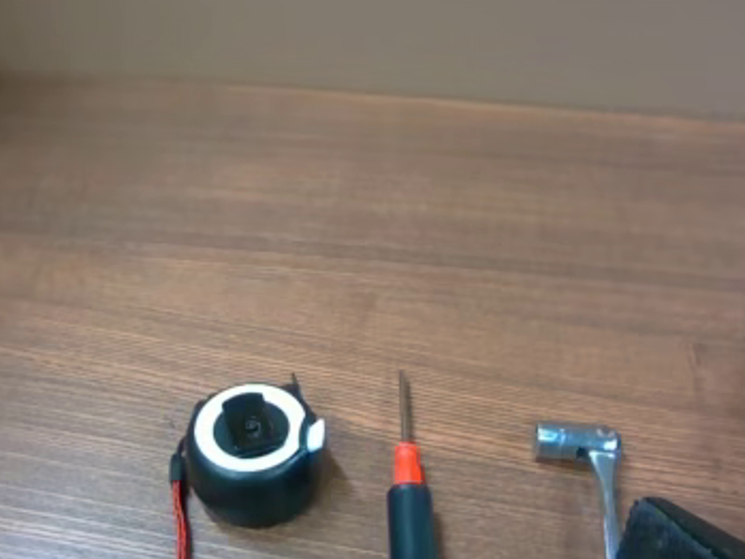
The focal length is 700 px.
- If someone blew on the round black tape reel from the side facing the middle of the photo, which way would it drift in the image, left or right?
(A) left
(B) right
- A
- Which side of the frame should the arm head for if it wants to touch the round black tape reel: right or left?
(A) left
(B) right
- A
